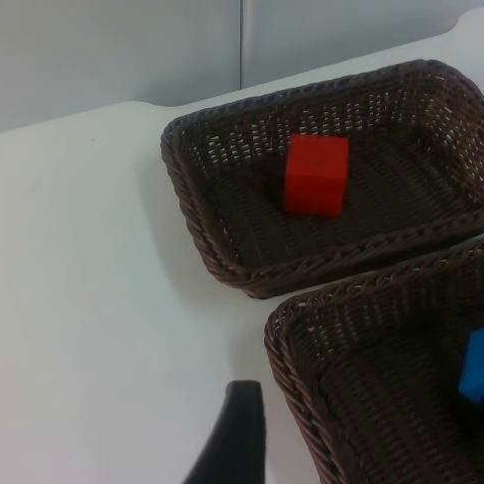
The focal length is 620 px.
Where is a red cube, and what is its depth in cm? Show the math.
Pixel: (318, 158)
Edges: (313, 214), (319, 136)
Size in the image = √((319 - 313)² + (214 - 136)²) = 78 px
True size ≈ 6.7 cm
Depth = focal length × true size / size in the image = 620 × 6.7 / 78 = 53.3 cm
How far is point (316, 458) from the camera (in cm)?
38.2
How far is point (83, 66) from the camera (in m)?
0.620
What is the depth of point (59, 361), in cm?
49.0
